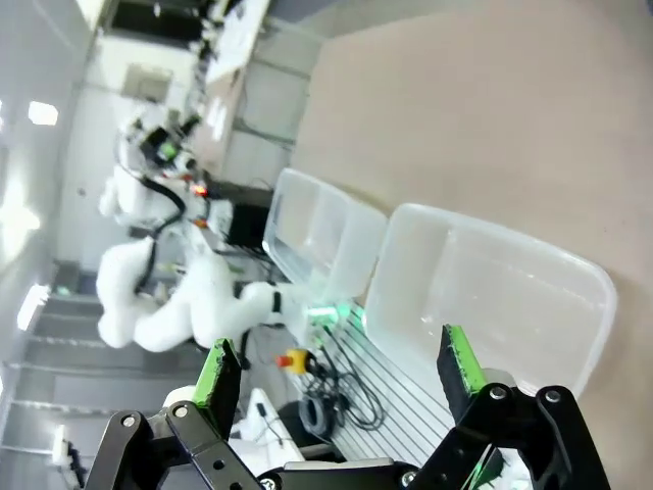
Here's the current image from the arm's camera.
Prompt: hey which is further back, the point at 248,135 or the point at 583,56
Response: the point at 248,135

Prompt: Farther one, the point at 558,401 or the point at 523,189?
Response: the point at 523,189

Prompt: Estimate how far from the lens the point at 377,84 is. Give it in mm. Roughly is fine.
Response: 744 millimetres

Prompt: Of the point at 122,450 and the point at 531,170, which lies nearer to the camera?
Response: the point at 122,450

